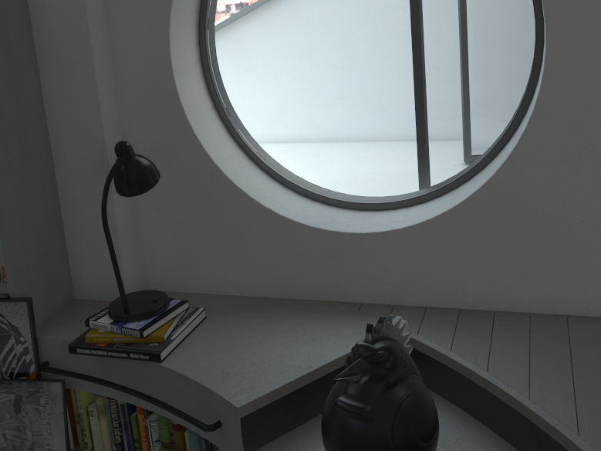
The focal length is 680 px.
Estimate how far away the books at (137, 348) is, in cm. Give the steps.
Edge pixels: (68, 348), (205, 318)
Physical span ~ 54.6 cm
Span in pixels = sqrt((205 - 68)**2 + (348 - 318)**2) = 140 px
Depth = focal length * physical span / span in pixels = 680 * 54.6 / 140 = 265.2 cm
